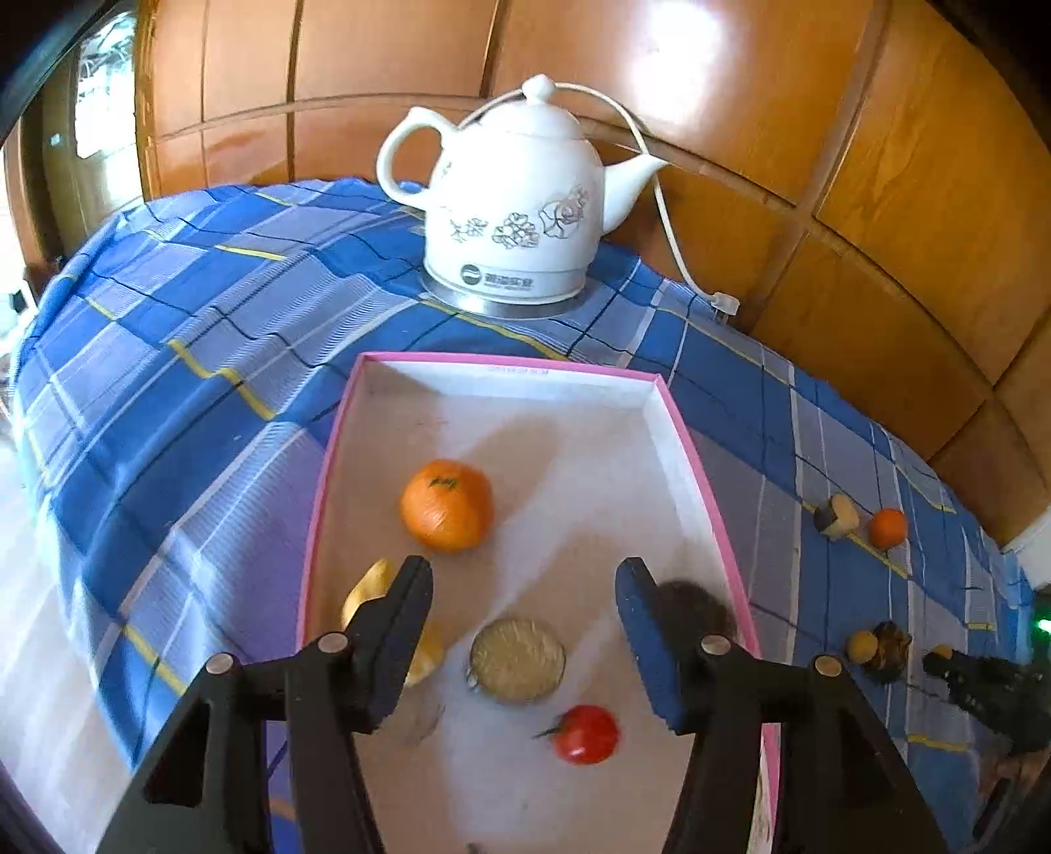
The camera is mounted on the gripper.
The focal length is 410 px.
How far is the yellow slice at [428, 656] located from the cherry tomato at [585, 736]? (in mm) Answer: approximately 64 mm
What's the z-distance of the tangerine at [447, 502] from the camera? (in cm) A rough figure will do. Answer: approximately 16 cm
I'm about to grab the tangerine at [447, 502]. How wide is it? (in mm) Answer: approximately 39 mm
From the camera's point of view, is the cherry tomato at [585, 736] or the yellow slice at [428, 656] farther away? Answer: the yellow slice
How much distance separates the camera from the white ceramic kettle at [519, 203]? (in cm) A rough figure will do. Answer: approximately 24 cm
